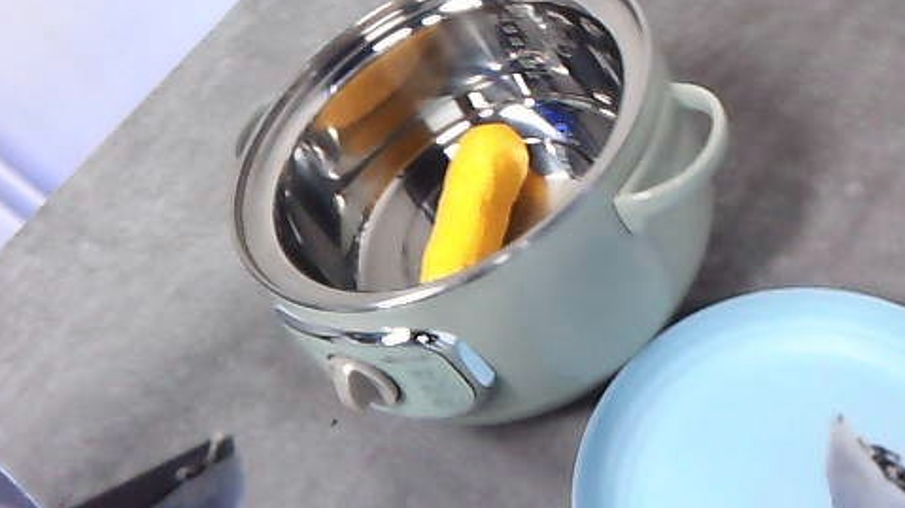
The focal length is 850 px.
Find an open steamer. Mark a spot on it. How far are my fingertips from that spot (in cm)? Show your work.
Where the fingertips would meet: at (541, 458), depth ≈ 13.4 cm
Open steamer: at (556, 306), depth ≈ 39.1 cm
Ahead = object depth - fingertip depth = 39.1 - 13.4 = 25.7 cm
Right of the fingertips ≈ 0.7 cm
Down from the fingertips ≈ -2.0 cm
Distance = √(ahead² + right² + down²) = √(25.7² + 0.7² + (-2.0)²) = 25.8 cm
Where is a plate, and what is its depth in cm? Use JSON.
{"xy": [813, 505], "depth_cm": 38.5}
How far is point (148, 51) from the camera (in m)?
1.445
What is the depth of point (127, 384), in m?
0.620
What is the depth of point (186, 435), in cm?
56.8
